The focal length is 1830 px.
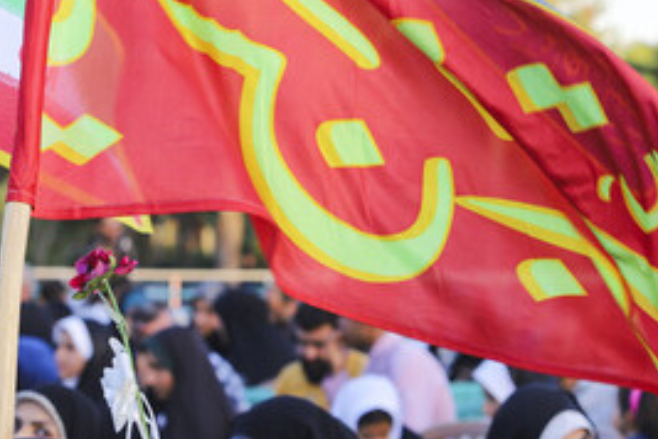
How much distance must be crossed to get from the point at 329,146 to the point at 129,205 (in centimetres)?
50

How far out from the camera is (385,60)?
3830mm

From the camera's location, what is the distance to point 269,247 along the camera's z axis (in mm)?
3650

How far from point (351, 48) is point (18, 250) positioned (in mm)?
1113

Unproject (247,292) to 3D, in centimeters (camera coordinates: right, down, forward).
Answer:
(-60, 54, 1348)

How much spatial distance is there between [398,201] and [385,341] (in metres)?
5.07

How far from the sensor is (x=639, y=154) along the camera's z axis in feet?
12.5

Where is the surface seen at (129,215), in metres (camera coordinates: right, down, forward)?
(-0.39, -0.01, 3.54)

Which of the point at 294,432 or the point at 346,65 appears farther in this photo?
the point at 294,432

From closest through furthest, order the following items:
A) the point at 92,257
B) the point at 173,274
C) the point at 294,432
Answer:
1. the point at 92,257
2. the point at 294,432
3. the point at 173,274

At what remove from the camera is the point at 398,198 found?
3.79 metres

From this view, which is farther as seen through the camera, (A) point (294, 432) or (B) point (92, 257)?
(A) point (294, 432)

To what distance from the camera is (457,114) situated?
12.6 ft

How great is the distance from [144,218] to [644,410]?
176 inches

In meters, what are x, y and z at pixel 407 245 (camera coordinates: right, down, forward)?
(0.16, 0.05, 3.76)

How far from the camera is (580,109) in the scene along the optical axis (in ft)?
12.5

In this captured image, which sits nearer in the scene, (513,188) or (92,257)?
(92,257)

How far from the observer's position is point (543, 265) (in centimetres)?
379

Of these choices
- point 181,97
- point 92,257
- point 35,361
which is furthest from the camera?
point 35,361

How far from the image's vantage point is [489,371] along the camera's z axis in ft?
28.7

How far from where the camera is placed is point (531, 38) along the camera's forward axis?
381 centimetres

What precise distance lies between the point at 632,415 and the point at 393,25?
15.0ft

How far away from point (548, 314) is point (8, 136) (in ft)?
4.06
